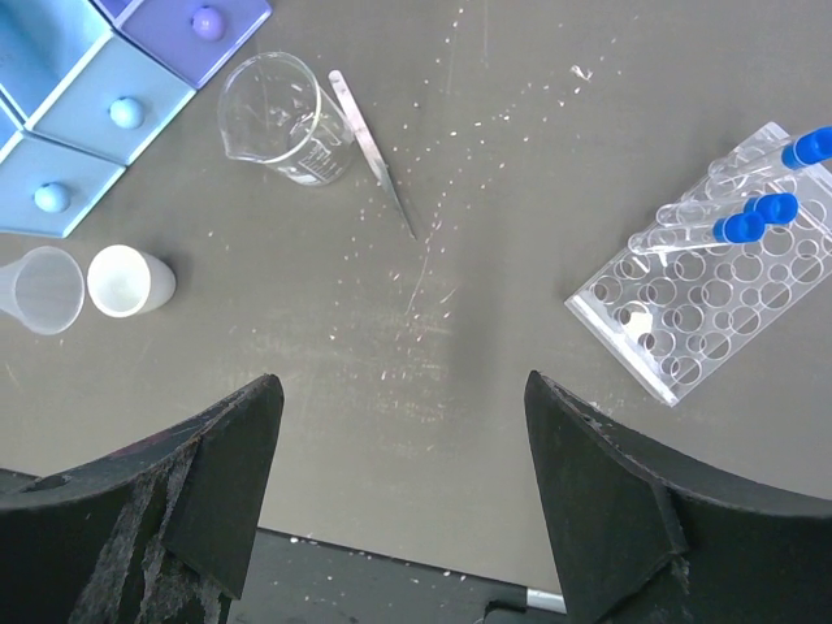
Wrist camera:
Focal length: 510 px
If the arm reached for the image centre instead of the blue drawer box near column 53, row 182, which way would it need to shift to reach the blue drawer box near column 53, row 182, left or right?
Options: right | left
left
Pushing the blue drawer box near column 53, row 182 from its right side in the image, would it travel toward the edge or the middle of the photo?
Options: the middle | the edge
the edge
